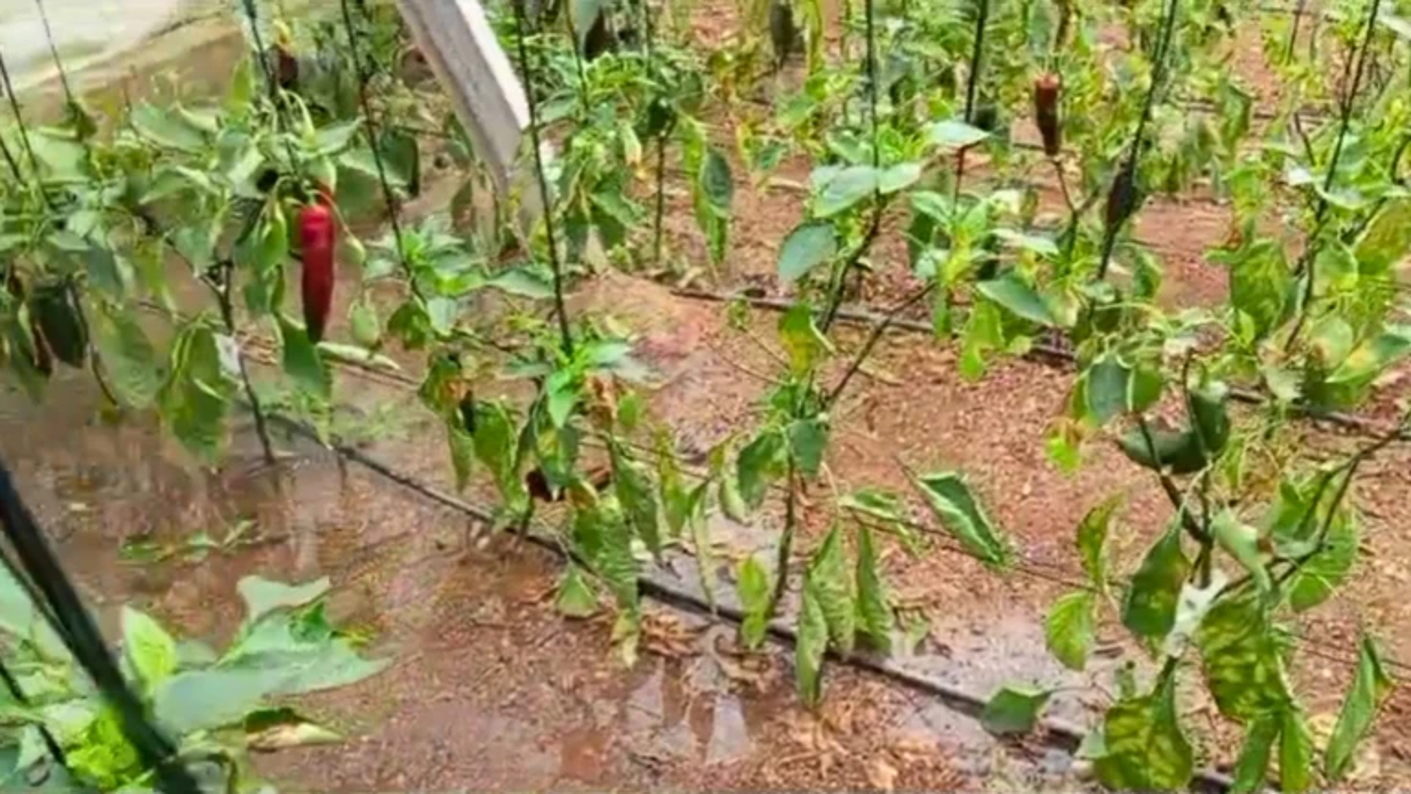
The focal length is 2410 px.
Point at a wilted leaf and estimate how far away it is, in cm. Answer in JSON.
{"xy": [811, 646], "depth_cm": 224.3}
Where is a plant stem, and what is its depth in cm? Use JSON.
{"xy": [239, 357], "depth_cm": 268.3}
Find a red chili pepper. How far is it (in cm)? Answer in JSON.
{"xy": [316, 267], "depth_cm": 222.3}
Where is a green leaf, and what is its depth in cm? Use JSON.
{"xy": [1358, 710], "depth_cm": 196.0}
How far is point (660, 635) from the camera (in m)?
2.487
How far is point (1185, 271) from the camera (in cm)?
305.9
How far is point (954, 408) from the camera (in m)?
2.803
